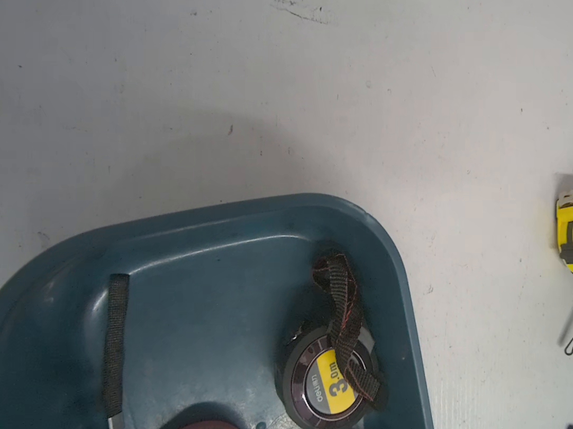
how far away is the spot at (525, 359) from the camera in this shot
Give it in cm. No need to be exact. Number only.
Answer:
28
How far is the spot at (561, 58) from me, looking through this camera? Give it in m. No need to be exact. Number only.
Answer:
0.30
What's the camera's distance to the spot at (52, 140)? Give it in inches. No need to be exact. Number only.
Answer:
8
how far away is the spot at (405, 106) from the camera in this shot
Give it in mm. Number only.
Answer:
257
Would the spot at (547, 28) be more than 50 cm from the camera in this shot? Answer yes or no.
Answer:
No
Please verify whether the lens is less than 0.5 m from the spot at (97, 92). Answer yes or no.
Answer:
Yes
